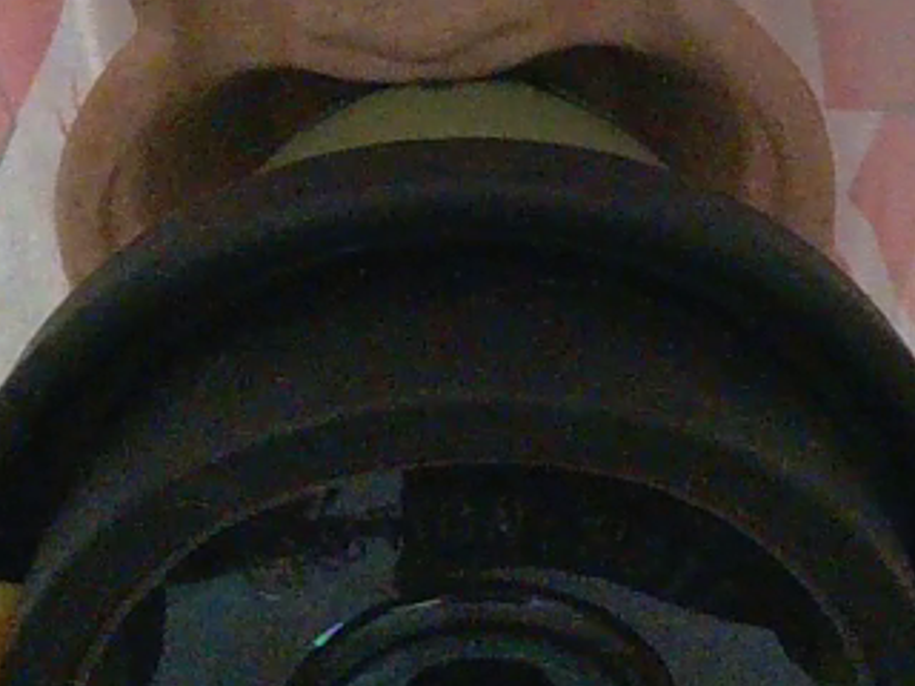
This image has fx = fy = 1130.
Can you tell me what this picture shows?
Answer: A dark, rounded object with curved rims fills most of the view, with a brownish curved shape above it and a pink and white pattern behind.
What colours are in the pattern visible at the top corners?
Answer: Pink and white
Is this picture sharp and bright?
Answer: No, dim, grainy and blurry
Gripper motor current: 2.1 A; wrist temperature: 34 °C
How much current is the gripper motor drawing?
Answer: The gripper motor is drawing 2.1 A.
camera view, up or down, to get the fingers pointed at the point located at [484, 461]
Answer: Up, in the camera frame.
